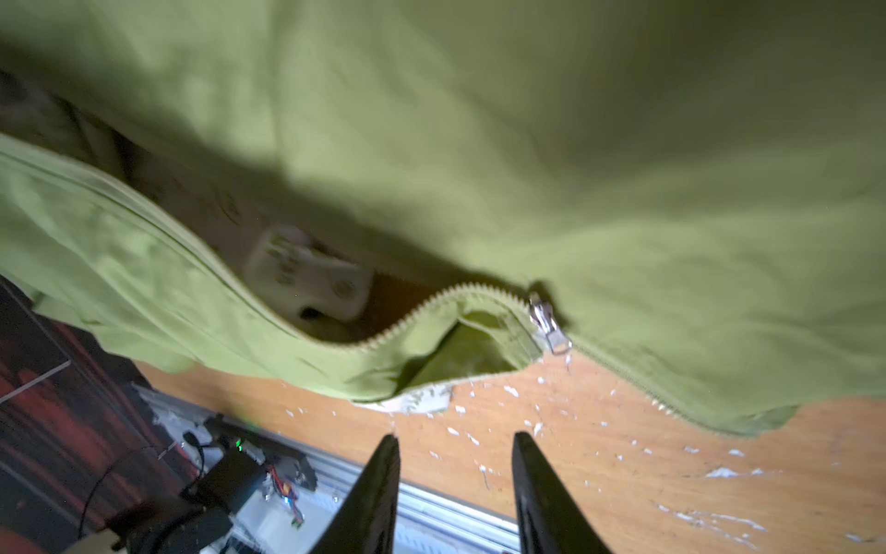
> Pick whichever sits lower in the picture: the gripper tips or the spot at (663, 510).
The spot at (663, 510)
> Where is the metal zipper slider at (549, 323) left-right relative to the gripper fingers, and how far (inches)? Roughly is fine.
2 in to the right
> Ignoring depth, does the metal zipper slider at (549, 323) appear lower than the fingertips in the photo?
No
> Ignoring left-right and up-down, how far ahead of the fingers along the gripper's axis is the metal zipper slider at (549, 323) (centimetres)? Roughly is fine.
About 6 cm
